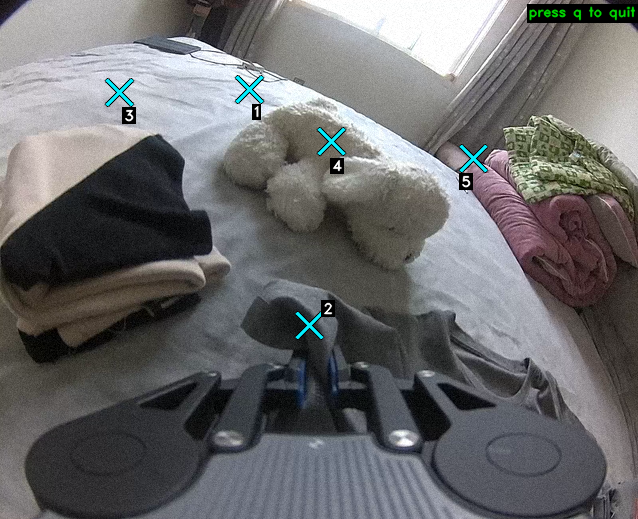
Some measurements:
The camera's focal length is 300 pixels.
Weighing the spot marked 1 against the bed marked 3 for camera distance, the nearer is the bed marked 3.
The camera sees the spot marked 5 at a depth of 1.770 metres.
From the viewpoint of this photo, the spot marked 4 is 0.336 metres away.
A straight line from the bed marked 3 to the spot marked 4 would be 0.431 metres long.
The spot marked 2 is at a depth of 0.133 metres.
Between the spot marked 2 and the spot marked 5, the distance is 2.174 metres.
